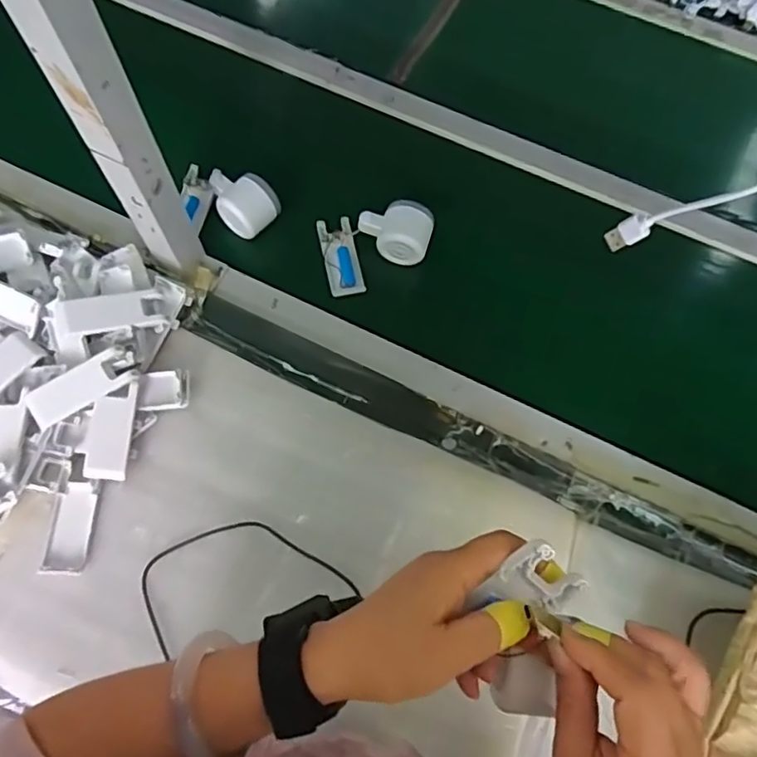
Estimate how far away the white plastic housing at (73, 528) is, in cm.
56.1
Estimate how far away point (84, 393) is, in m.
0.561
